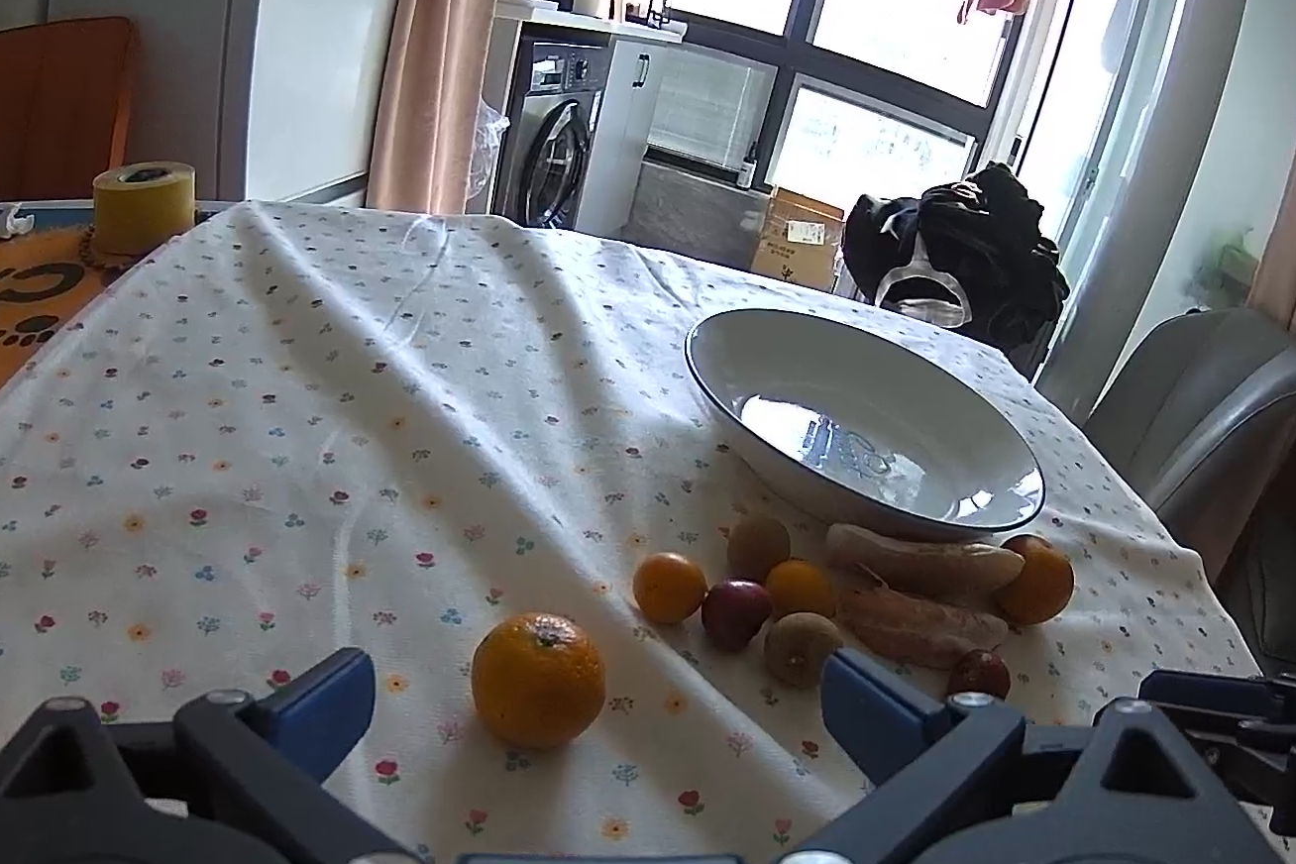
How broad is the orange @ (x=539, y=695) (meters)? 0.038 m
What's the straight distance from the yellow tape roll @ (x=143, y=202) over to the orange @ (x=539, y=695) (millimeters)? 452 mm
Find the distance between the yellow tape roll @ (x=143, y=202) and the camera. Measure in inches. 16.4 in
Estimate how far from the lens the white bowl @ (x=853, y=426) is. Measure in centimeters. 41.5 cm
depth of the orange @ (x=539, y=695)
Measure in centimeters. 19.8 cm
